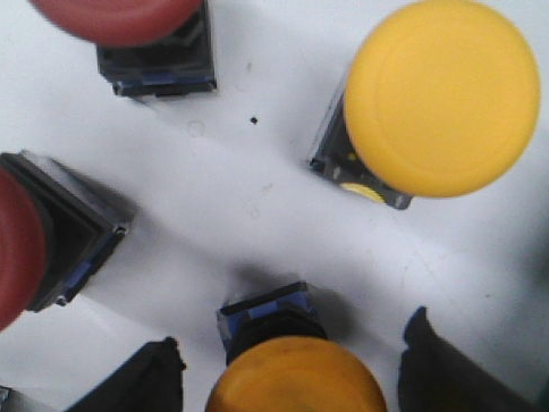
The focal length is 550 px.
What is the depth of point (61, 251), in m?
0.138
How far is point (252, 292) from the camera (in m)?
0.185
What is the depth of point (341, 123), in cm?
14.5
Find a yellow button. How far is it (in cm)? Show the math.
Position in the image: (442, 95)
Opposite edges: (345, 98), (539, 98)
Size in pixels = 539 - 345 = 194 px
Actual size ≈ 3.8 cm
Depth = focal length * actual size / size in pixels = 550 * 3.8 / 194 = 10.8 cm
